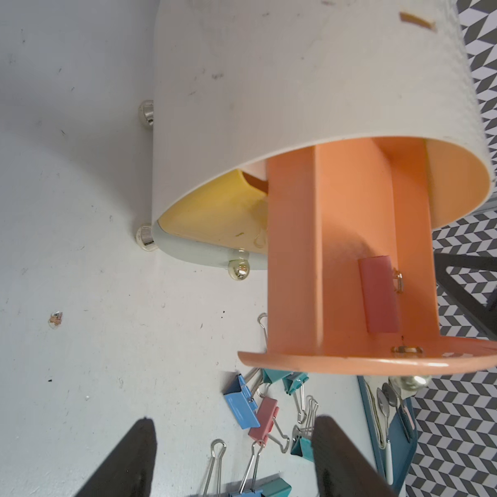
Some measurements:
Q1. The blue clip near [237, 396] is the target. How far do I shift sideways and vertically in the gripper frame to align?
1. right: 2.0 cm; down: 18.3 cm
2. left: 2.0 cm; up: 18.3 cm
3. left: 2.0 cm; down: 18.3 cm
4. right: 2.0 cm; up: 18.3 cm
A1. 1

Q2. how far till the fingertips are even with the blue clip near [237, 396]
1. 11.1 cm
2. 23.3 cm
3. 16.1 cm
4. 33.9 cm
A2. 3

